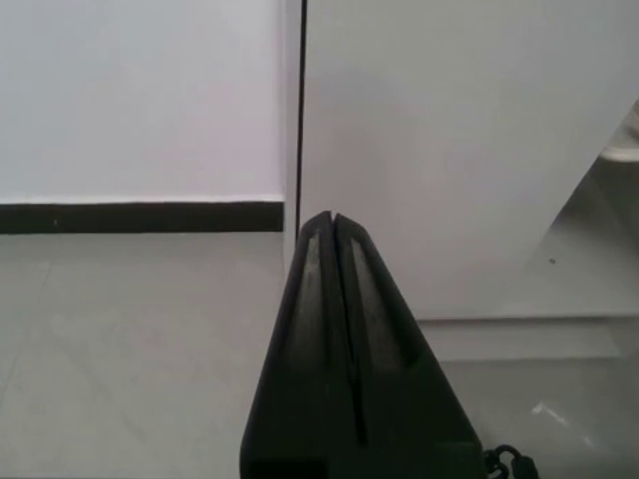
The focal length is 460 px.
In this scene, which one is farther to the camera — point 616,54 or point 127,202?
point 127,202

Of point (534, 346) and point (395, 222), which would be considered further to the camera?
point (534, 346)

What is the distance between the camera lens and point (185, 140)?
2.318ft

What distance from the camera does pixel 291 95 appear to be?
342 millimetres

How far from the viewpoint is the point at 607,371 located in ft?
2.551

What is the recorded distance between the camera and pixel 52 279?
0.765 meters

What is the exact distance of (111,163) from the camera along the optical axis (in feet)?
2.372

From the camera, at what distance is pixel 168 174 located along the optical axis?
75.0cm

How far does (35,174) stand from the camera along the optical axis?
72.5 cm

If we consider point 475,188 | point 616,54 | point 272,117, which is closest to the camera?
point 616,54

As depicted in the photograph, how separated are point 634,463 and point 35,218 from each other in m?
1.056

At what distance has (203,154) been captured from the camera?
0.730 meters

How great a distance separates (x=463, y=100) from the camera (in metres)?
0.367

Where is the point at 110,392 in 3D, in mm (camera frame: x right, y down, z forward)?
(-321, 234, 667)

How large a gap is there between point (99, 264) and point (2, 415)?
0.913ft

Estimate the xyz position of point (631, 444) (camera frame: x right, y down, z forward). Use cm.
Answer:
(48.0, 31.8, 71.0)

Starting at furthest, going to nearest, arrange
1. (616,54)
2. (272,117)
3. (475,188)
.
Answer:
(272,117) > (475,188) > (616,54)

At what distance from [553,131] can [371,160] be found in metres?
0.156

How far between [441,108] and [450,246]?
18.3 centimetres

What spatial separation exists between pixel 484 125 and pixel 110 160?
1.922 ft

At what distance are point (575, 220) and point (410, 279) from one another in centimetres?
37.7

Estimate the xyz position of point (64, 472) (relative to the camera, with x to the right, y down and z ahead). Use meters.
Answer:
(-0.337, 0.308, 0.567)

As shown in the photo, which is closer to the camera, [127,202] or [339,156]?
[339,156]
